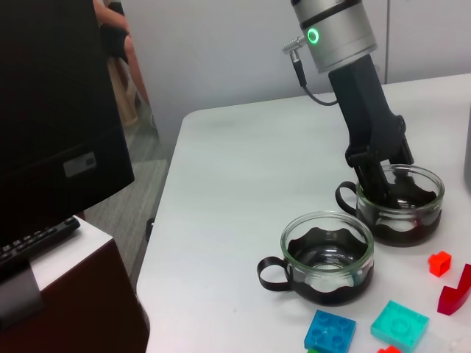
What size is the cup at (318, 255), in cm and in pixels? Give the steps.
Real span ≈ 7.6 cm
Opposite edges: (281, 245), (373, 270)
Apparent span = √((373 − 281)² + (270 − 245)²) = 95 px
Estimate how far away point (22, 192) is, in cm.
65.8
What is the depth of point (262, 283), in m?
0.386
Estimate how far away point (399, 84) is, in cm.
69.1
